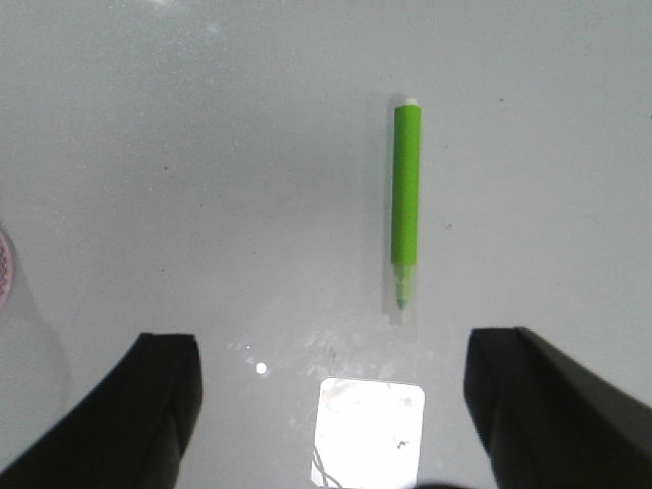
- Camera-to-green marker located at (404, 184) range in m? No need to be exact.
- 0.29 metres
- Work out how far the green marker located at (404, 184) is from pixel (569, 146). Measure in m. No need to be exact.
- 0.11 metres
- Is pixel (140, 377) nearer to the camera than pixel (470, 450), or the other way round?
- Pixel (140, 377)
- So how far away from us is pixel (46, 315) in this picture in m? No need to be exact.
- 0.29 metres
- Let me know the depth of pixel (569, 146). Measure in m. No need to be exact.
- 0.31 metres
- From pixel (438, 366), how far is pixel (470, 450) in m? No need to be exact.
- 0.05 metres
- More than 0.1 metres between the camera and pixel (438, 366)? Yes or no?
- Yes
